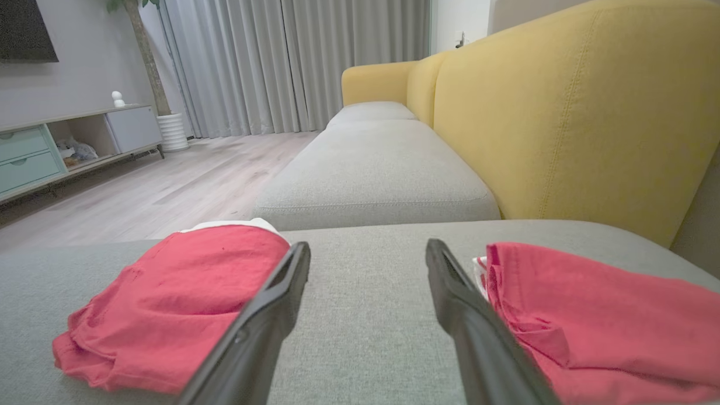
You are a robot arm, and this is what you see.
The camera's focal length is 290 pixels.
**Give me the range from the camera to the spot at pixel (412, 301). In m, please.**
approx. 0.250 m

**For this photo, is the spot at pixel (148, 46) or the spot at pixel (487, 53) closer to the camera?**
the spot at pixel (487, 53)

**Which sits closer to the camera, the spot at pixel (85, 166) or the spot at pixel (384, 300), in this frame?**
the spot at pixel (384, 300)

**What is the true 3D distance from the spot at pixel (412, 301) to the spot at pixel (487, 53) in m?**
approx. 0.793 m

**Check if the spot at pixel (305, 92) is closer to camera than the spot at pixel (577, 308).**
no

